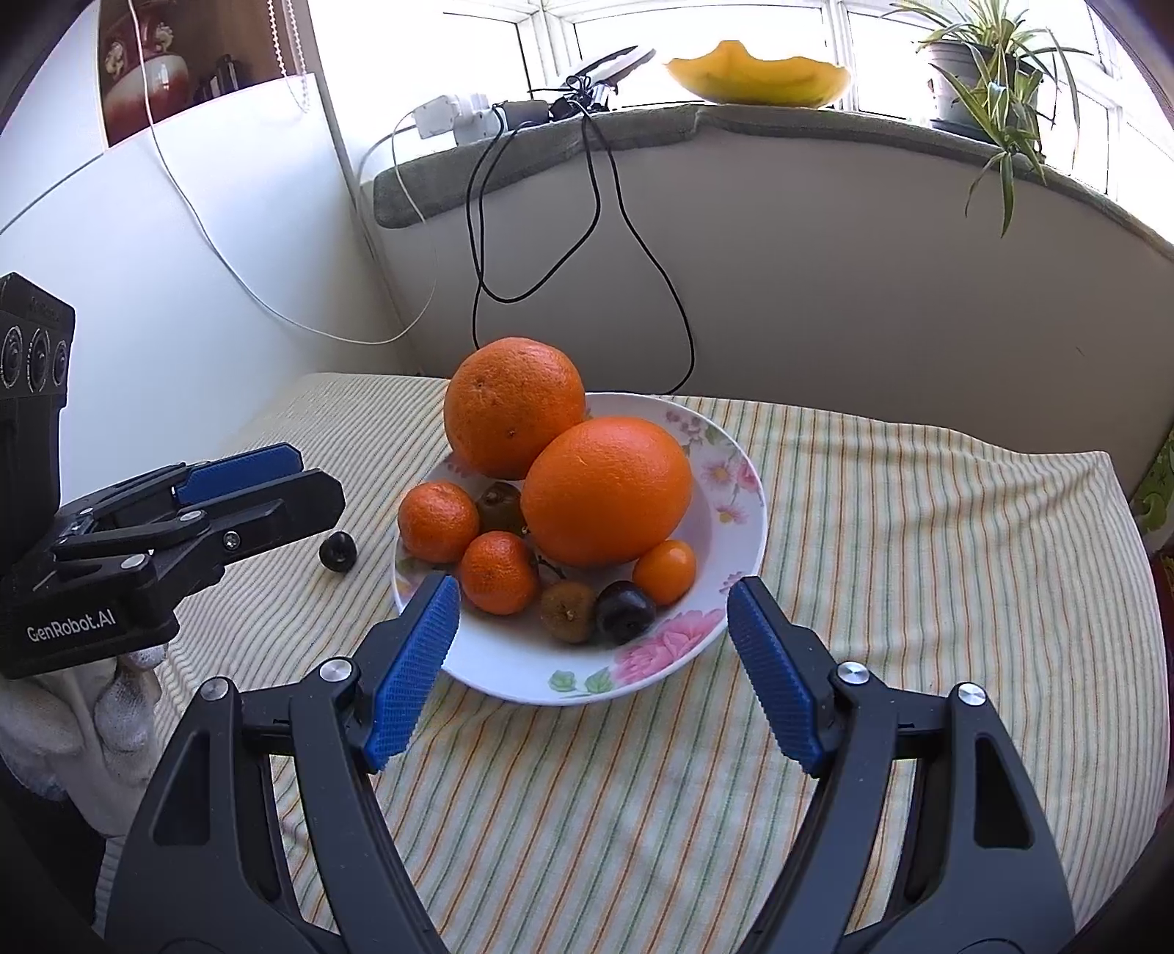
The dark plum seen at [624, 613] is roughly 1 inch across.
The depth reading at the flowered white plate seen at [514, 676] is 6 inches.
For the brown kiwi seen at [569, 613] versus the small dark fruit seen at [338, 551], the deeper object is the small dark fruit.
